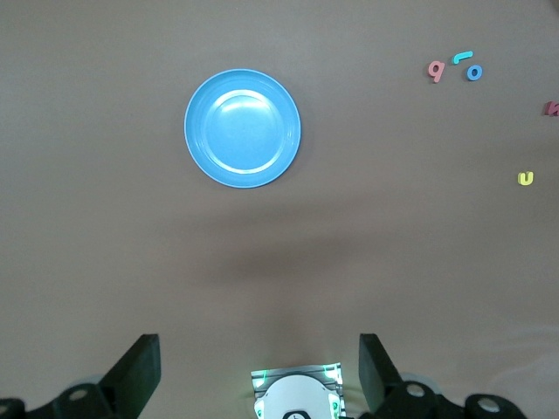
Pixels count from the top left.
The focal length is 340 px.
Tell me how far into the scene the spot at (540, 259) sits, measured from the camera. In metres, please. 0.671 metres.
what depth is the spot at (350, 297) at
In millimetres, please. It's about 683 millimetres away.
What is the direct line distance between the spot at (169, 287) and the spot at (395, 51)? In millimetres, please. ~600 millimetres
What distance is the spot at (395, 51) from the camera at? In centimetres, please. That's 56.7 centimetres.
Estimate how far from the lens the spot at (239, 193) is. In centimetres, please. Approximately 62.6 centimetres.
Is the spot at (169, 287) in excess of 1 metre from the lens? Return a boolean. false
